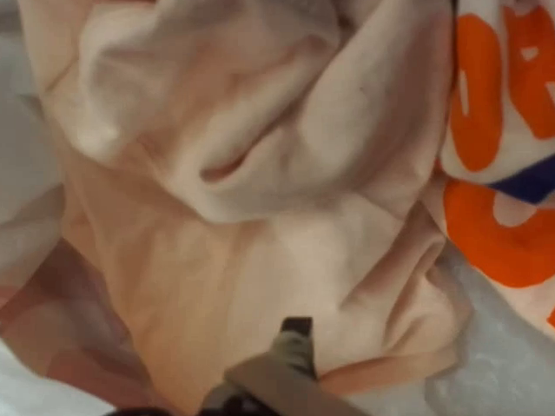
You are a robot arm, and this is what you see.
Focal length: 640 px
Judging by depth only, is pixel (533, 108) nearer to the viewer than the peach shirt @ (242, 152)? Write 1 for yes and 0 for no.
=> 1
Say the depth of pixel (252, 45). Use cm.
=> 15.9 cm
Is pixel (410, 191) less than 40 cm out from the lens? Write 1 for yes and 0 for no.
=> 1
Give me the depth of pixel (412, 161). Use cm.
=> 17.1 cm
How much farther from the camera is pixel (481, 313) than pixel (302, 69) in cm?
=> 5.7 cm
